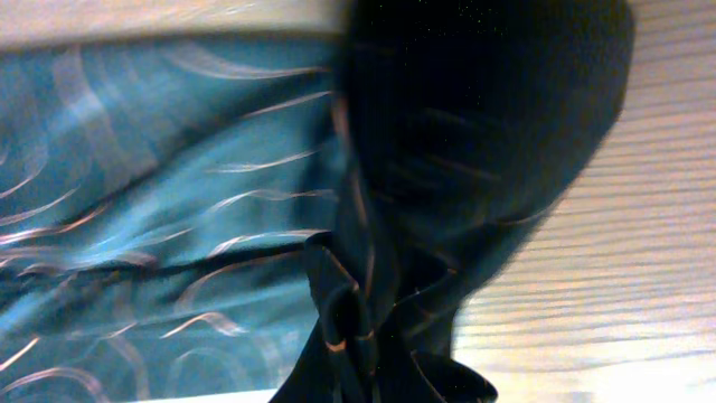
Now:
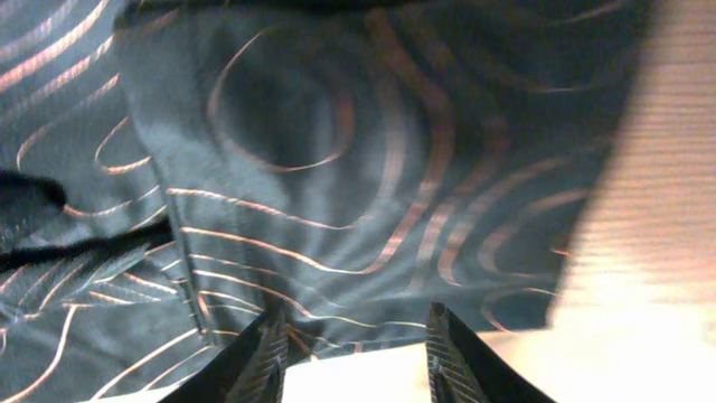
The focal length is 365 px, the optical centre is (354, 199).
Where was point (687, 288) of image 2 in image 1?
[528, 353]
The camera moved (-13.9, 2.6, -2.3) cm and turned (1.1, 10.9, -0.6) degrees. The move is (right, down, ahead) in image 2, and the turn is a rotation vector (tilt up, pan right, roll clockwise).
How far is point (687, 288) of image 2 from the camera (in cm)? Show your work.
Match in image 1: (528, 353)
Lens distortion: small
Without the rotation = (528, 353) rotated by (-1.1, -10.9, 0.6) degrees = (448, 352)
Shift in x = 448 - 687 = -239 px
Pixels from centre = 448 - 354 = 94 px
Depth = (focal length · move right - pixels from centre · move ahead) / shift = (365 · (-13.9) - 94 · (-2.3)) / (-239) = (-5073.5 - (-216.2)) / (-239) = -4857.3 / (-239) = 20.3 cm
